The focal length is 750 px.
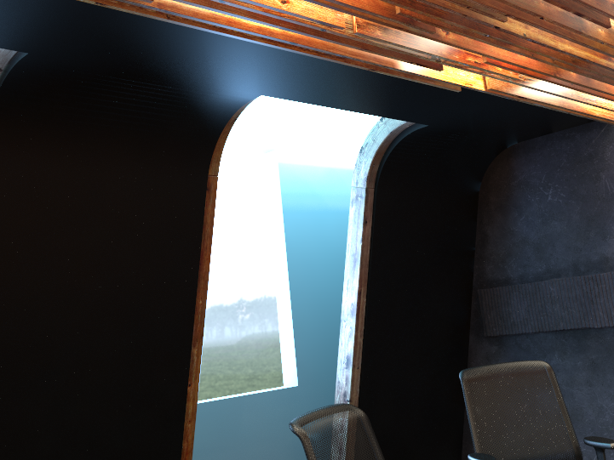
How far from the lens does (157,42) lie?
12.4ft

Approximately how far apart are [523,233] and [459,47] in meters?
3.56

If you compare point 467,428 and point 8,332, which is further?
point 467,428

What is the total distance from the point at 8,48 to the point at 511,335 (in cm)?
528

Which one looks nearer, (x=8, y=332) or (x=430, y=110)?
(x=8, y=332)

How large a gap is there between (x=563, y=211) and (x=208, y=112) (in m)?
3.61

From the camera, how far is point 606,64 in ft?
14.9

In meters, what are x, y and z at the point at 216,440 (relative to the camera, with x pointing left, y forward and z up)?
(0.73, 6.41, -1.68)

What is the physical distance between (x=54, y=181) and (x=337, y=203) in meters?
3.80

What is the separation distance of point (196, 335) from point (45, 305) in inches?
45.0

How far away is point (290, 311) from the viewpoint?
7175mm

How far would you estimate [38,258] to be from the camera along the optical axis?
4.49 metres

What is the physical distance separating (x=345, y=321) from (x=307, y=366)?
0.87 metres

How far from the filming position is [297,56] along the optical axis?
4.17 metres

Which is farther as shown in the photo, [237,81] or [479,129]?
[479,129]

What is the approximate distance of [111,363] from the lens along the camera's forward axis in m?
4.90

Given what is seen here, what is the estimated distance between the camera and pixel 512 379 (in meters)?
4.39

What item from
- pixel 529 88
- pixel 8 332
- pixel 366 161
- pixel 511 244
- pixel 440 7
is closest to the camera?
pixel 440 7

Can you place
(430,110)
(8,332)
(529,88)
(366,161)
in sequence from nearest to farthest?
(8,332), (529,88), (430,110), (366,161)

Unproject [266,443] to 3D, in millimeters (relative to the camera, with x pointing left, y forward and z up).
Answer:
(338, 6746, -1805)

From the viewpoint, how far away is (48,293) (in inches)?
179

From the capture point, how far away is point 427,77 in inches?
174

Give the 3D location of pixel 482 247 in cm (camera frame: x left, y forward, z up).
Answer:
(-174, 746, -16)
